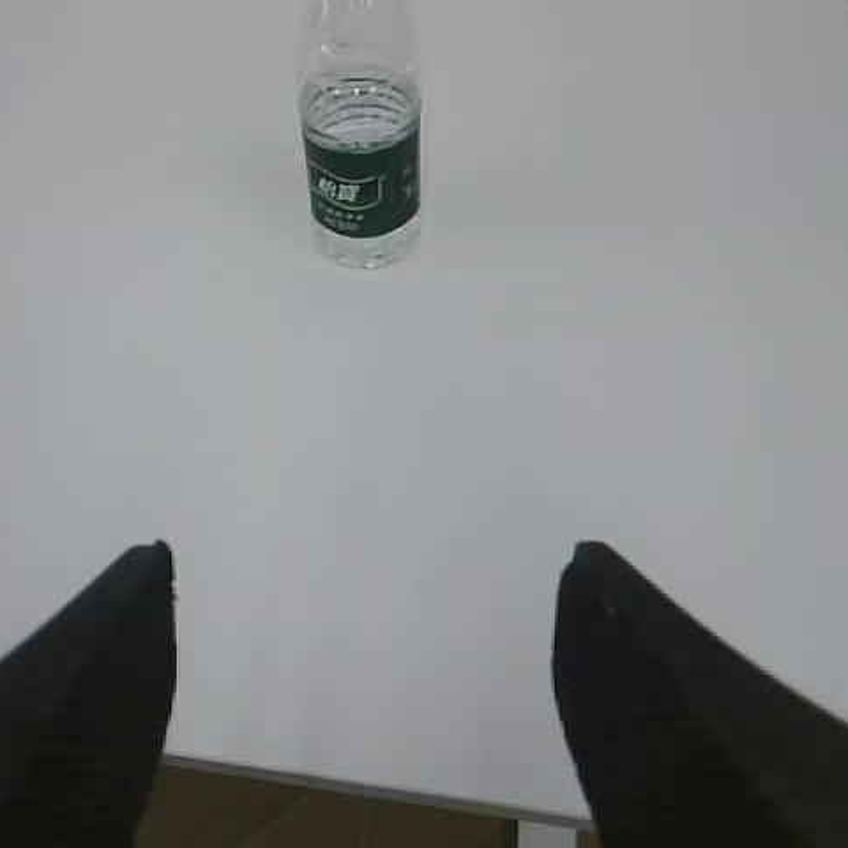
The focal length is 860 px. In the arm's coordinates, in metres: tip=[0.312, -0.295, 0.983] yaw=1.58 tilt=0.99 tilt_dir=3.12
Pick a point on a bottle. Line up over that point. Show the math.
Bottle: pixel (357, 53)
Going straight down, the gripper lands at: (320, 799)
Offset right in the image ≈ 0.012 m
Offset up in the image ≈ 0.288 m
Image right, in the arm's axes = (cos(yaw), sin(yaw)) = (cos(1.58), sin(1.58)) = (-0.009, 1.000)
Image up, in the arm's axes = (-sin(yaw), cos(yaw)) = (-1.000, -0.009)
Move = offset right × image right + offset up × image up = 0.012 × (-0.009, 1.000) + 0.288 × (-1.000, -0.009) = (-0.288, 0.009) m
Goal = tip + move = (0.312, -0.295) + (-0.288, 0.009) = (0.024, -0.286) m
Distance to move = √((-0.288)² + 0.009²) = 0.288 m
Lined up already (within 0.02 m)? 0.288 ≥ 0.02, so no
